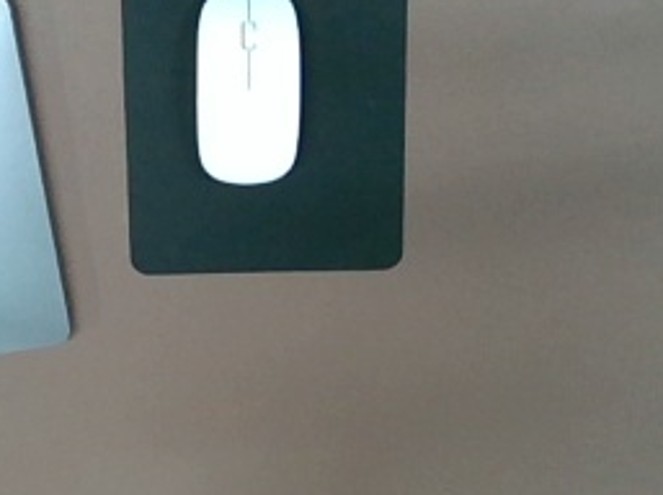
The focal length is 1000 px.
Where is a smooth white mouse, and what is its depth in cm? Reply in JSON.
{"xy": [251, 21], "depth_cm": 56.3}
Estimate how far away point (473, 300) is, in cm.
61.6
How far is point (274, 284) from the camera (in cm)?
61.3
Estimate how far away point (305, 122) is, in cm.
59.1
